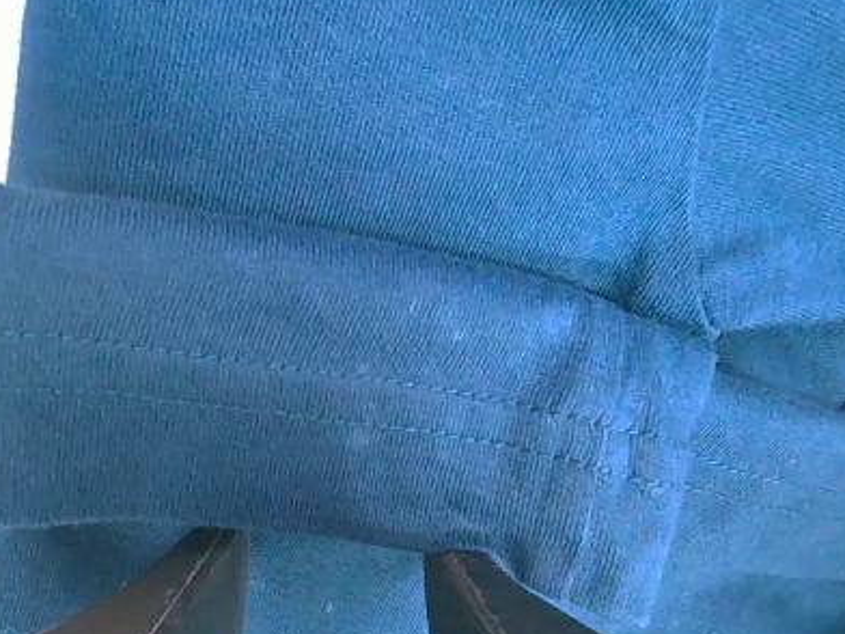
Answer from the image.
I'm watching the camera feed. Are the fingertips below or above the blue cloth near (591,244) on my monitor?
Below.
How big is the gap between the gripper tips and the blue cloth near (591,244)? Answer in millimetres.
~65 mm.
